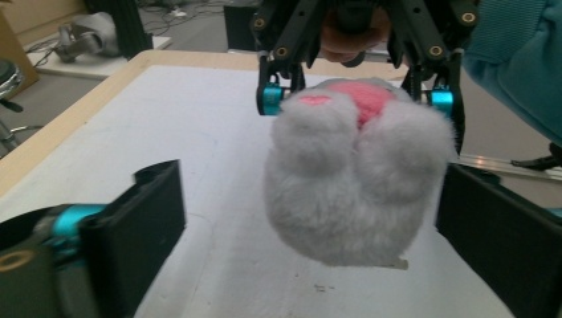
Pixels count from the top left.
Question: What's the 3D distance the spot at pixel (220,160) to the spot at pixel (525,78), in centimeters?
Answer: 30.3 cm.

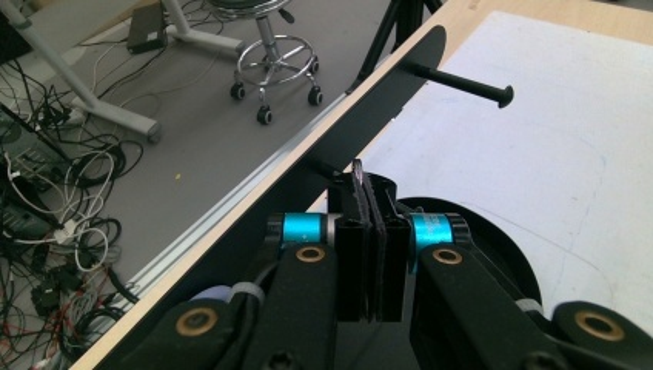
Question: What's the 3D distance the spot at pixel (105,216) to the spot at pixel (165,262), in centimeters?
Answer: 33.3 cm.

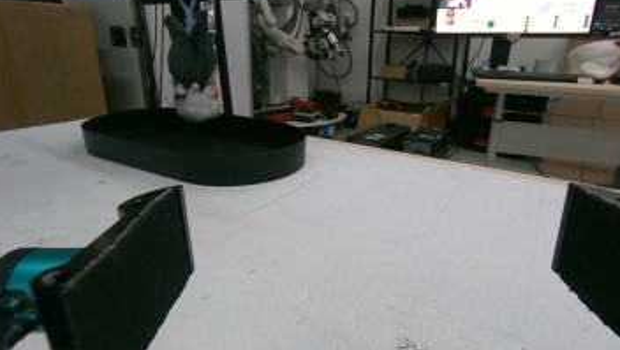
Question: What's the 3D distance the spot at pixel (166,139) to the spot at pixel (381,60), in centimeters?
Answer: 307.0 cm.

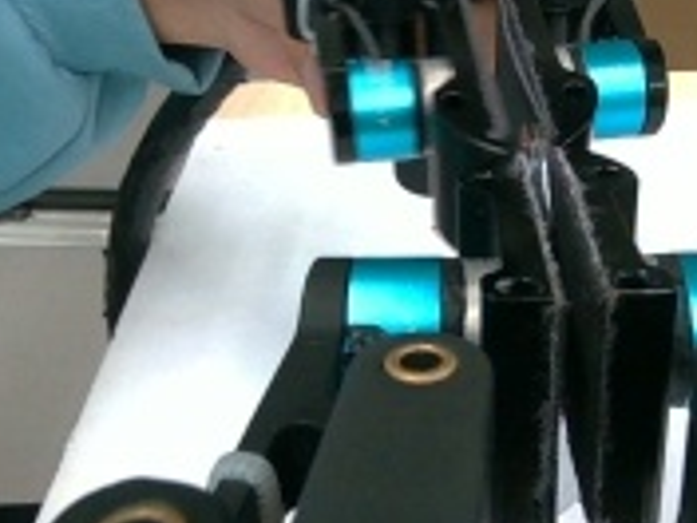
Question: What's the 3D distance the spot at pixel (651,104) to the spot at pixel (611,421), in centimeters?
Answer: 9.0 cm.

